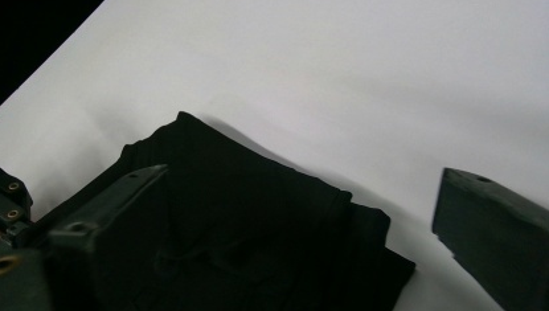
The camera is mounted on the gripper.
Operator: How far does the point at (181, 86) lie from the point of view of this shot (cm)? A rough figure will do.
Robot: Around 25 cm.
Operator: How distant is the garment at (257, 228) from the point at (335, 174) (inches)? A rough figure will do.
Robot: Around 2 in.
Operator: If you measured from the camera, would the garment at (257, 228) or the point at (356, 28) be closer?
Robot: The garment at (257, 228).
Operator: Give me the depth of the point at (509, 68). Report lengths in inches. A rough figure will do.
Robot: Around 5 in.
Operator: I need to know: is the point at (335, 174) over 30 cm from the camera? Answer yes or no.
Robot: No.
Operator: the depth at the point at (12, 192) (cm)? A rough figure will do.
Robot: Around 18 cm.
